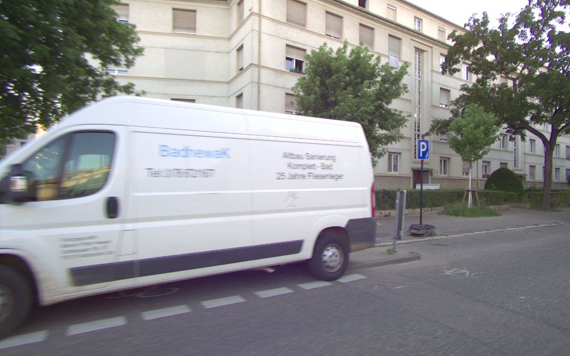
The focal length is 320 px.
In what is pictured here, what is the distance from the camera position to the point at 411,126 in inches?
1057

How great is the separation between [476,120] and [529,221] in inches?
216

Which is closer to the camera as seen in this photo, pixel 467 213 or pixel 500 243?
pixel 500 243

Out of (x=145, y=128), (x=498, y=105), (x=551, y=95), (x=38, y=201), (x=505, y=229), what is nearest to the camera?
(x=38, y=201)

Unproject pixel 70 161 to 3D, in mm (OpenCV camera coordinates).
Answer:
(-2221, -166, 3237)

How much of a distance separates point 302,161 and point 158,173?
6.63 ft

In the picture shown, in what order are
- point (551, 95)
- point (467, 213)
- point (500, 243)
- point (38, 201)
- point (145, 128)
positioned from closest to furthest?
point (38, 201) → point (145, 128) → point (500, 243) → point (467, 213) → point (551, 95)

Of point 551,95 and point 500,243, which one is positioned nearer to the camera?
point 500,243

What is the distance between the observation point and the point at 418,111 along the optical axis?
27.9 meters

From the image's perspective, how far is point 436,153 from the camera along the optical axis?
28.5m

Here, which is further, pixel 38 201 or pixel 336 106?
pixel 336 106

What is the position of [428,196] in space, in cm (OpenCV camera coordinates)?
(739, 91, 1637)

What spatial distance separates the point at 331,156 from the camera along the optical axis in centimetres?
494

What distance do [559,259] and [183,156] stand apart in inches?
292

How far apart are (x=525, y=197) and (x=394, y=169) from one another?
893 cm

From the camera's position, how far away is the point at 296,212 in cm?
451

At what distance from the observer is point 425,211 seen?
52.3 feet

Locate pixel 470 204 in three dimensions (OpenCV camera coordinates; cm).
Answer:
(940, 129, 1610)

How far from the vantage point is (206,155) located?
3.89 m

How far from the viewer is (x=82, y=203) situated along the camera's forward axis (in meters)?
3.15

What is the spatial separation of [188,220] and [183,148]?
835 millimetres

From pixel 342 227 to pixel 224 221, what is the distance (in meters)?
2.02

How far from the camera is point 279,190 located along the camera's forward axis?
439cm
